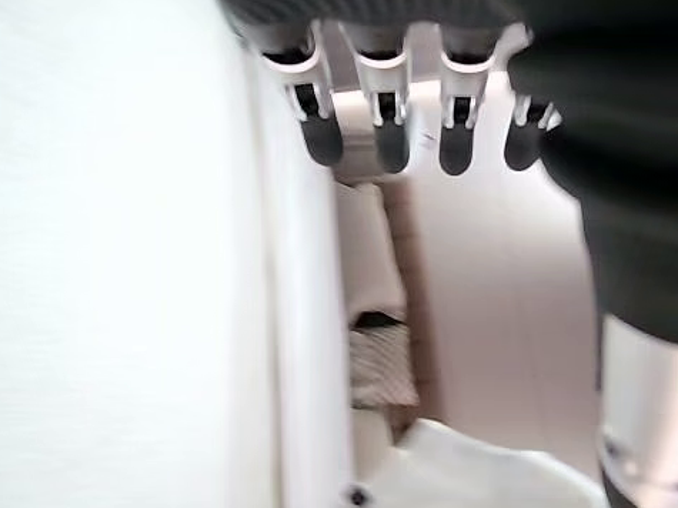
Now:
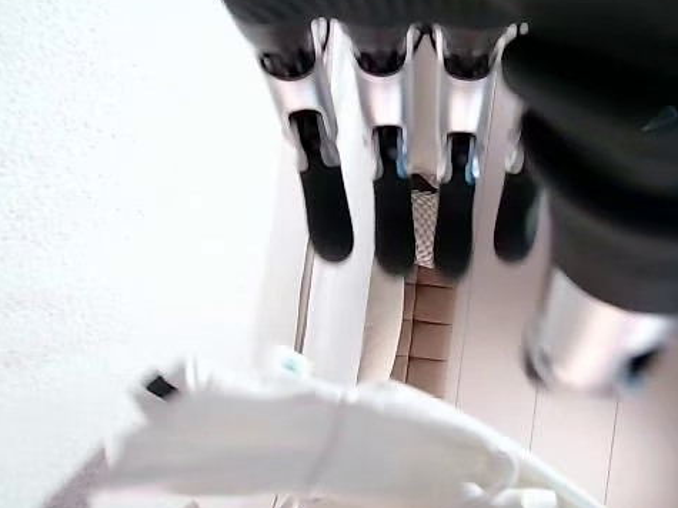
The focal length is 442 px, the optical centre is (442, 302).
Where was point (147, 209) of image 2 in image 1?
[93, 450]
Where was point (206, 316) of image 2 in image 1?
out of view
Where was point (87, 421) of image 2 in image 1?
out of view
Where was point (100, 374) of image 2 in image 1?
out of view
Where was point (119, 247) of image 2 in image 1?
[64, 506]
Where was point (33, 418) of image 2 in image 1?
out of view
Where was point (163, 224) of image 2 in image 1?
[113, 461]
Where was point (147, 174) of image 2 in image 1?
[90, 414]
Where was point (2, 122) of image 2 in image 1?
out of view
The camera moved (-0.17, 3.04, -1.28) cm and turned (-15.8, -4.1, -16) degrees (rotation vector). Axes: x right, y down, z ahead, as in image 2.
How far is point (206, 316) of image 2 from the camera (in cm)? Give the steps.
Same point in image 1: out of view, so can't triangulate
Depth: about 67.3 cm
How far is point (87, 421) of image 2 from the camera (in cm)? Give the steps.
Same point in image 1: out of view, so can't triangulate
Depth: about 48.4 cm
